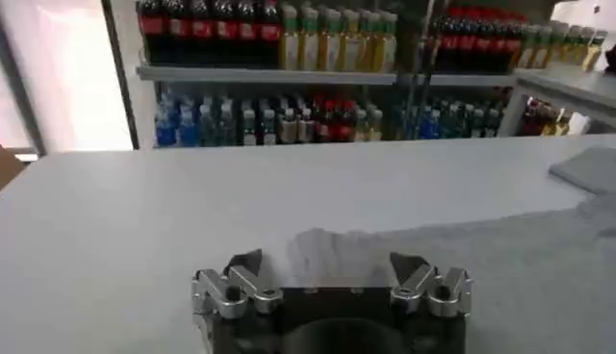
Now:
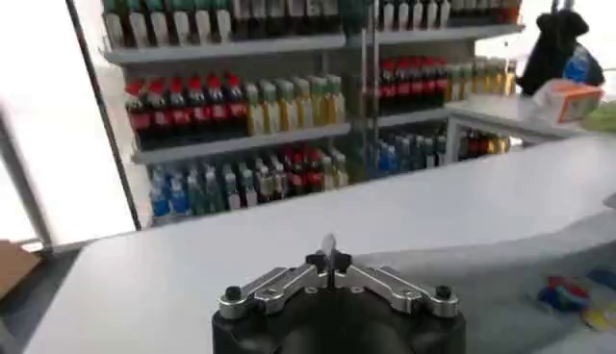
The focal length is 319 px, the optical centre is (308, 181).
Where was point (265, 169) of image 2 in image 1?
[289, 112]
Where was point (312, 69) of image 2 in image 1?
[361, 2]
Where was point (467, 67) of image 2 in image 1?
[545, 31]
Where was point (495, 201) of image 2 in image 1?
out of view
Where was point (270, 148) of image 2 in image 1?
[299, 90]
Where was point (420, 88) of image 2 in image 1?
[485, 47]
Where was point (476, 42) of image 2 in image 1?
[557, 5]
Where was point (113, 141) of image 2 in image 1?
[116, 48]
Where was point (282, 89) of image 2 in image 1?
[326, 17]
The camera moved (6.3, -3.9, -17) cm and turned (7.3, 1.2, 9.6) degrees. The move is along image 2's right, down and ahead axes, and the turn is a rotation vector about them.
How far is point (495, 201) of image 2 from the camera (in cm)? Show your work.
Same point in image 1: out of view, so can't triangulate
Depth ≈ 53.3 cm
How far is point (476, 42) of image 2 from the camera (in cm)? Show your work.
Same point in image 1: (557, 5)
Lens distortion: small
Without the rotation = (557, 5) rotated by (-7.3, -1.2, -9.6) degrees = (504, 22)
Parallax in x = 504 - 476 = 28 px
Pixels from centre = 504 - 308 = 196 px
Depth = (focal length · move right - pixels from centre · move ahead) / parallax = (319 · 6.3 - 196 · (-17)) / 28 = (2009.7 - (-3332)) / 28 = 5341.7 / 28 = 190.8 cm
